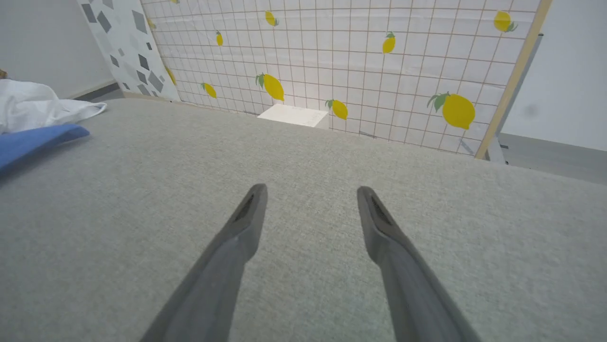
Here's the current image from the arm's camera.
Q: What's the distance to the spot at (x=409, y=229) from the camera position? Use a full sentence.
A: The spot at (x=409, y=229) has a depth from the camera of 14.4 centimetres.
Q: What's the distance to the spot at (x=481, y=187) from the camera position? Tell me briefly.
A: The scene depth at the spot at (x=481, y=187) is 17.6 centimetres.
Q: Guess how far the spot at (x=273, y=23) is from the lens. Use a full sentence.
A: In camera coordinates, the spot at (x=273, y=23) has a depth of 71.4 centimetres.
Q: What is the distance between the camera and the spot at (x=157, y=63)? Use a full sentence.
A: The picture puts the spot at (x=157, y=63) at a depth of 106.4 centimetres.
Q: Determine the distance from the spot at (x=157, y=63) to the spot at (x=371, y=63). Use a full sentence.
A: Taking depth into account, the spot at (x=157, y=63) and the spot at (x=371, y=63) are 98.2 centimetres apart.
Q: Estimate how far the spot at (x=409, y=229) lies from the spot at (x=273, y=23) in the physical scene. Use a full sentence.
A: The vector from the spot at (x=273, y=23) to the spot at (x=409, y=229) has a length of 76.7 centimetres.
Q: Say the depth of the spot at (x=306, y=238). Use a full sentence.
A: The camera is separated from the spot at (x=306, y=238) by 14.2 centimetres.
